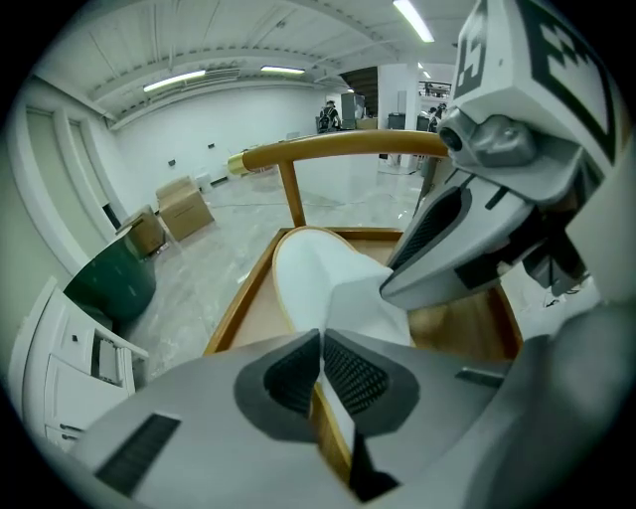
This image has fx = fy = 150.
<question>Estimate depth: the point at (333, 174). Round it. Say it as you would aloud.</question>
<answer>One hundred fifty-nine centimetres.</answer>
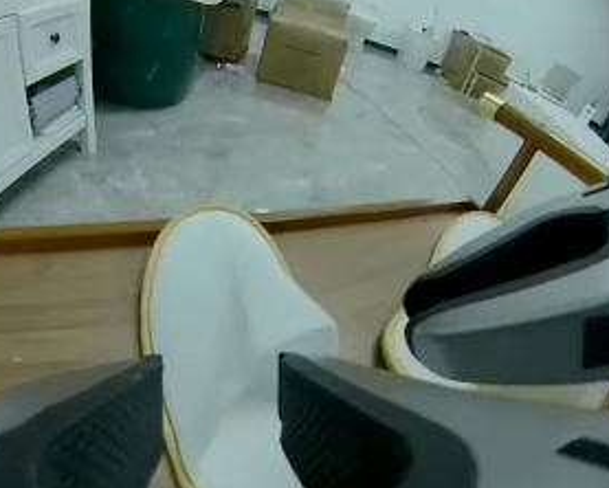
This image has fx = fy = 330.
<question>Estimate depth: the point at (229, 394). Round it. Say it as you would aloud.</question>
<answer>Seventeen centimetres.</answer>
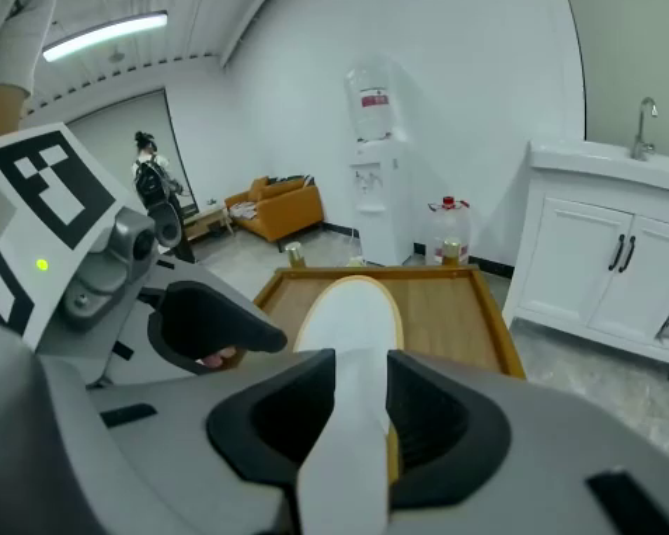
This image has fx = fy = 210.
<question>Estimate depth: the point at (358, 162). Round it. Say it as you would aloud.</question>
<answer>One hundred seventeen centimetres.</answer>
